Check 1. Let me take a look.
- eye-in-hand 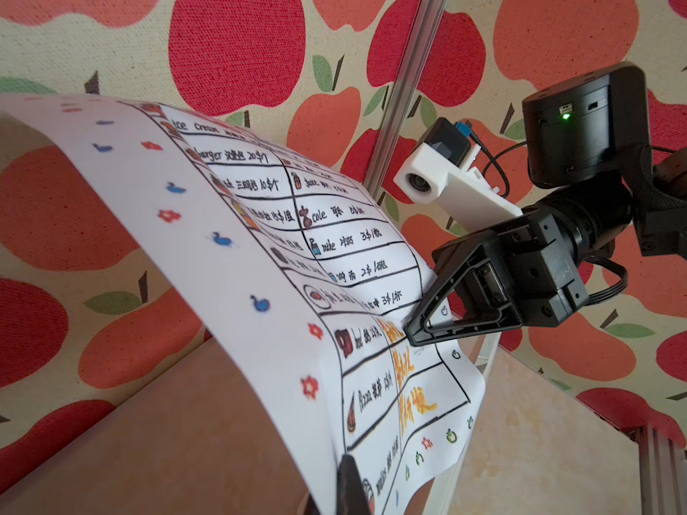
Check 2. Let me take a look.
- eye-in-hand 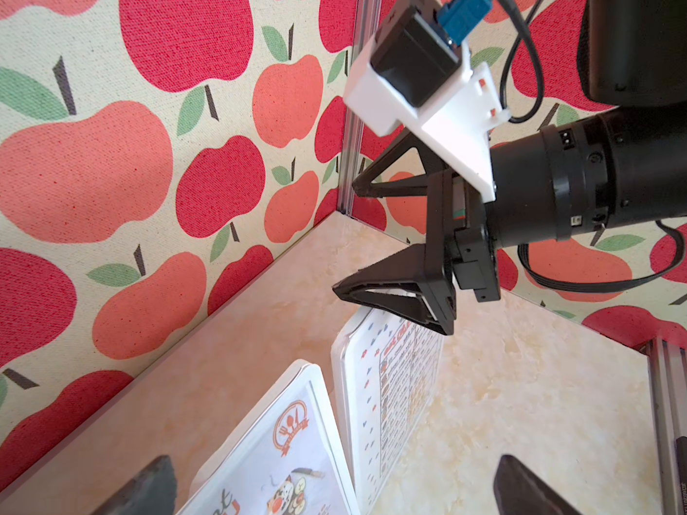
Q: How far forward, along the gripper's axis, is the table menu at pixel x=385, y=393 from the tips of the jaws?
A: 0.170 meters
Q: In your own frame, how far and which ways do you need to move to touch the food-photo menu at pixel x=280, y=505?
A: Left by 0.035 meters / down by 0.119 meters / forward by 0.062 meters
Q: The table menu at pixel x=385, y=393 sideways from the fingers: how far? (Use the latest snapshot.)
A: Right by 0.047 meters
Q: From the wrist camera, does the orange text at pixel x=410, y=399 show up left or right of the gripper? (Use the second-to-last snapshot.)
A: Right
